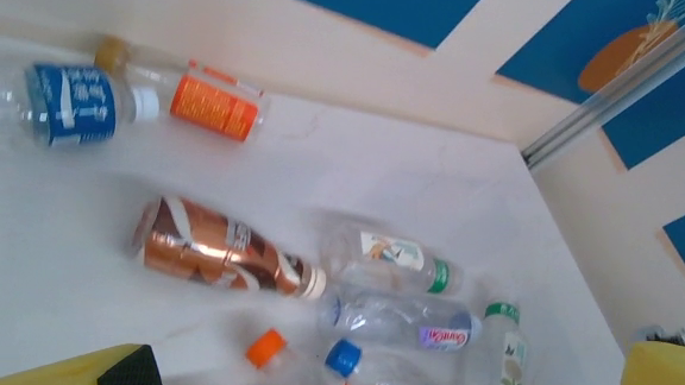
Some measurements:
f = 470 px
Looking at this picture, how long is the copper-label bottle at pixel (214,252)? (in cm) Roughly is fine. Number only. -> 16
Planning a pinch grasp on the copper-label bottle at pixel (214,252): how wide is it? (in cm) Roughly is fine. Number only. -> 5
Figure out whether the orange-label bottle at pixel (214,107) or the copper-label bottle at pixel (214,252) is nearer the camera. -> copper-label bottle
